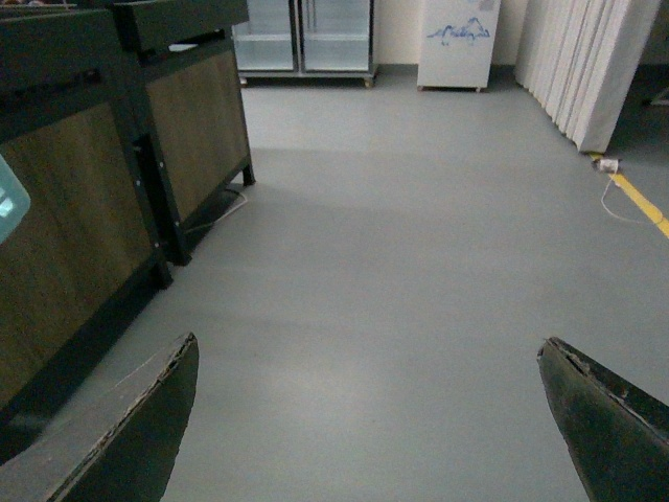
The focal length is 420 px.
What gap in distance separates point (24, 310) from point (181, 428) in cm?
91.1

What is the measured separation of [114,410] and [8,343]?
0.912m

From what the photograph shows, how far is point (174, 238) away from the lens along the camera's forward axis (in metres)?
1.272

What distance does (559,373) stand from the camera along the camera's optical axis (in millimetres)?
91

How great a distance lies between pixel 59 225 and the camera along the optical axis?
876 millimetres

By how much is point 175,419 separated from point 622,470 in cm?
8.6

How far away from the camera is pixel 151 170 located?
114.8 cm

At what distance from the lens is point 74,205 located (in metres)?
0.915

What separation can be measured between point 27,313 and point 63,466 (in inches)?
36.77

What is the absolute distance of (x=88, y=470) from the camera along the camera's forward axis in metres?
0.061

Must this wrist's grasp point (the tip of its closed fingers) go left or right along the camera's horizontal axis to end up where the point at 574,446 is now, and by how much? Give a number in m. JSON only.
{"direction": "right", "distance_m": 0.043}

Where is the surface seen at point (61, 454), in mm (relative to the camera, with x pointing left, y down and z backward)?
(41, 30, -62)

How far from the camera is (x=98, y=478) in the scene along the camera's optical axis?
64mm

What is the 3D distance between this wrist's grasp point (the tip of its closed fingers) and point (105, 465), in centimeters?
5.8

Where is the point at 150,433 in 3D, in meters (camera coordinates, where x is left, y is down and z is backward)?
(0.034, 0.033, -0.077)

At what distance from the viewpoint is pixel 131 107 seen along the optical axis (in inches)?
41.58

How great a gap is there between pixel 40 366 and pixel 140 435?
973mm

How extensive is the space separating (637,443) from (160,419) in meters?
0.086

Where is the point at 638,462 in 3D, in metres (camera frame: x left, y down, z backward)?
(-0.052, 0.036, -0.071)

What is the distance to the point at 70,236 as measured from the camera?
90.0 centimetres
